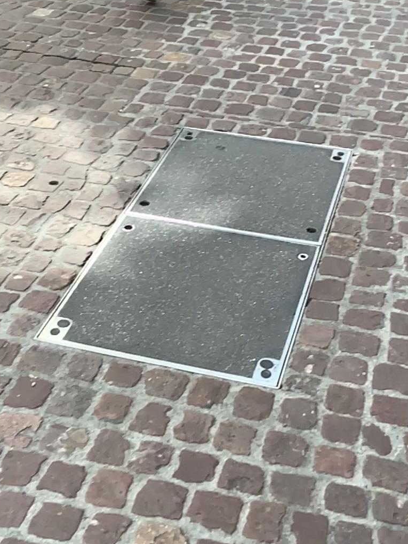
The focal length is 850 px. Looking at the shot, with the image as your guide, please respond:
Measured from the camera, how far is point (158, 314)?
7.63 feet

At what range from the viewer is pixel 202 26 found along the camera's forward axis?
13.6 ft

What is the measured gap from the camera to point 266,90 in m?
3.53

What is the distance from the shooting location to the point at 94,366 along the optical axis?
7.08 feet

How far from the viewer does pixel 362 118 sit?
3315 mm

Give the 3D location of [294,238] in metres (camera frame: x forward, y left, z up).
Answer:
(2.63, -0.28, 0.10)

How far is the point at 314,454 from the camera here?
191cm

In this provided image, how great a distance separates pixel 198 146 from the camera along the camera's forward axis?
3.14 m

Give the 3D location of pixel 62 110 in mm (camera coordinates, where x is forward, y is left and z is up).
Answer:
(3353, 561, 639)

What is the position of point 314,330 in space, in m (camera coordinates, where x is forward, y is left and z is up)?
(2.27, -0.29, -0.16)

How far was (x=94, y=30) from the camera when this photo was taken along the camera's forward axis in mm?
4081

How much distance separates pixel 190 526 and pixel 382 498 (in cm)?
41

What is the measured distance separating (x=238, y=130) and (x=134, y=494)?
1768 millimetres

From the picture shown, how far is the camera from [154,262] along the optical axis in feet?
8.31
